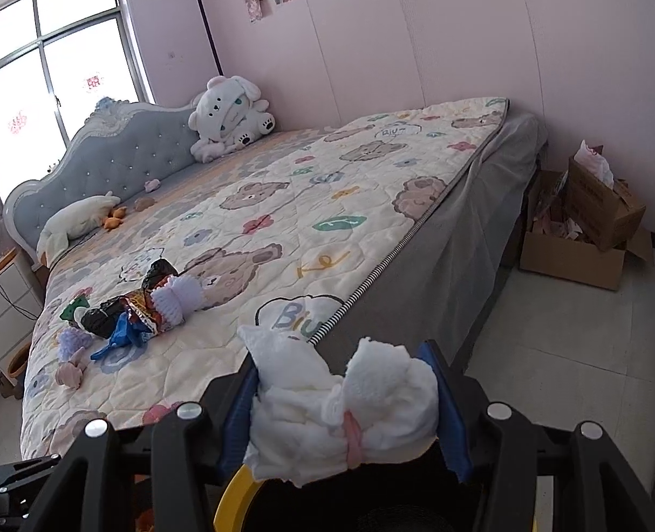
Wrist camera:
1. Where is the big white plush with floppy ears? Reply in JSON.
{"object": "big white plush with floppy ears", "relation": "on", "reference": "bed"}
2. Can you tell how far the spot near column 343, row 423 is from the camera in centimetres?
9.0
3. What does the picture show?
A gripper holds a white fluffy bundle in front of a bed with a bear-patterned cover, plush toys and a pile of small items on it, with cardboard boxes on the floor nearby.
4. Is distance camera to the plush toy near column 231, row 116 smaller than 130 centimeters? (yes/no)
no
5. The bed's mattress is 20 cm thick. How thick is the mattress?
The mattress is 20 cm thick.
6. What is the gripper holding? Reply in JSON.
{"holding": "bundled white fluffy cloth-like item with a pink band"}
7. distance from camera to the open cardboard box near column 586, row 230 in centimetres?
97.1
